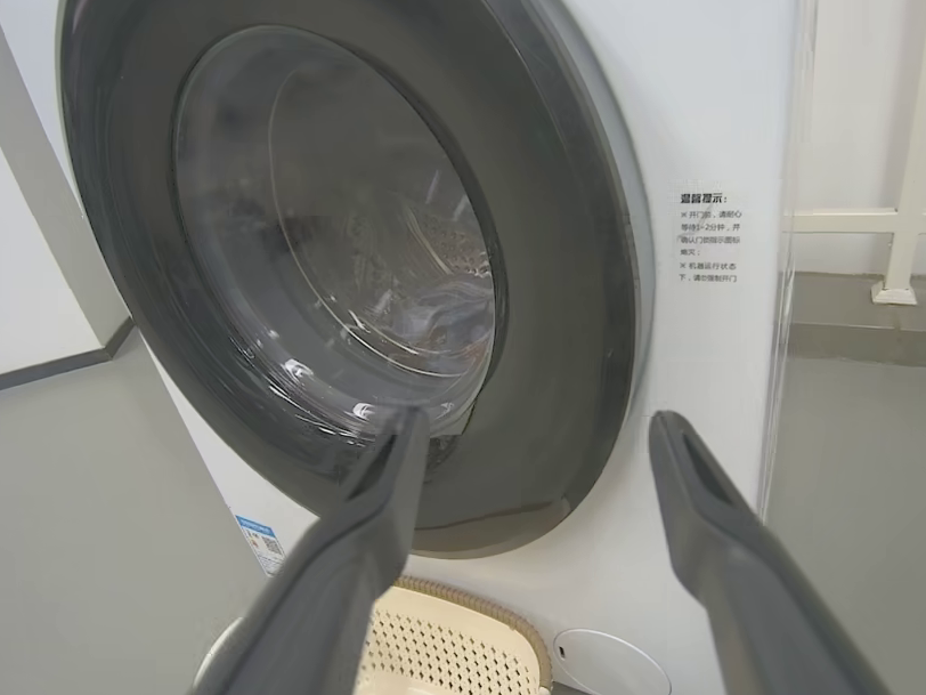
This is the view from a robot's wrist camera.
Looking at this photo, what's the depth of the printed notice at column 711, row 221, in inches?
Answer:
10.8 inches
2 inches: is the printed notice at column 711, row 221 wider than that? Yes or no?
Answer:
no
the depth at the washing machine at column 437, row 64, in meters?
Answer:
0.251 meters
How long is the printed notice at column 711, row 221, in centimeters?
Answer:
4.6 centimeters
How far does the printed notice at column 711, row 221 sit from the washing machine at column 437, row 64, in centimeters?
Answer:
14.8 centimeters
